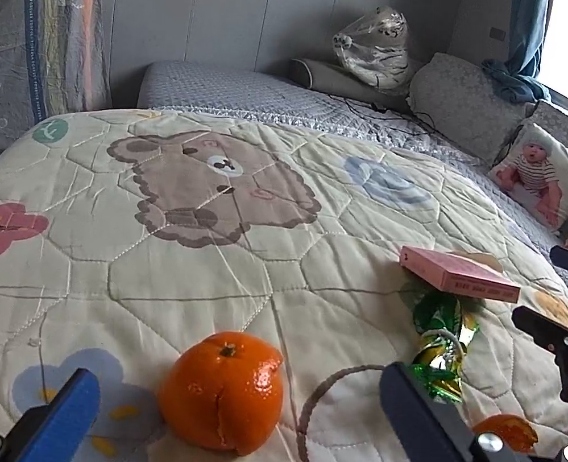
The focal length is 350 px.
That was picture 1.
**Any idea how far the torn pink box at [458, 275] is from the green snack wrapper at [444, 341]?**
5.6 cm

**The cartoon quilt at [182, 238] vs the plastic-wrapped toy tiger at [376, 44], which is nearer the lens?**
the cartoon quilt

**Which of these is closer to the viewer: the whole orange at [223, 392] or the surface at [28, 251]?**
the whole orange at [223, 392]

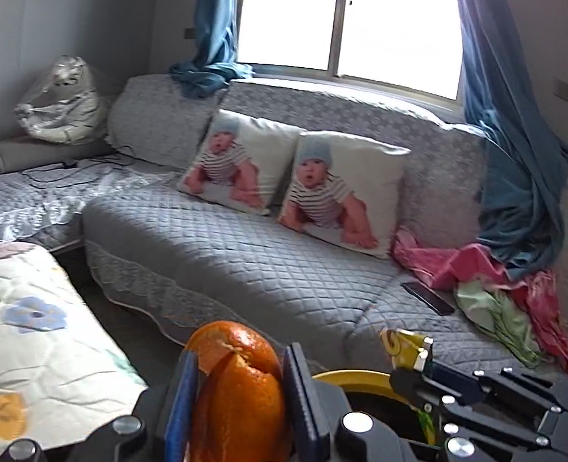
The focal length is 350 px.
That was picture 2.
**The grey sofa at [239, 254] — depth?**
85.8 cm

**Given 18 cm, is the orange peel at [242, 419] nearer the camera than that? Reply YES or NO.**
YES

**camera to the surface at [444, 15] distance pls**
137.4 cm

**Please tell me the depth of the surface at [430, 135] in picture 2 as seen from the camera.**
116.7 cm

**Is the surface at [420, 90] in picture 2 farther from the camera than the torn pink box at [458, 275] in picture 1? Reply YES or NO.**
YES

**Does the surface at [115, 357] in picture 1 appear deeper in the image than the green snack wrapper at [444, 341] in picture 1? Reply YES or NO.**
NO

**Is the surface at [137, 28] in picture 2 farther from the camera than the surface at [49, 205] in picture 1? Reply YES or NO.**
YES

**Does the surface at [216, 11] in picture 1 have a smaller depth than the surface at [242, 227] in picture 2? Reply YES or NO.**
NO

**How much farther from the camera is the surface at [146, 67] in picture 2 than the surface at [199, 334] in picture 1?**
201.0 cm

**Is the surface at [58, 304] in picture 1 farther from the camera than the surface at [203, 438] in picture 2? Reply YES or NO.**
YES

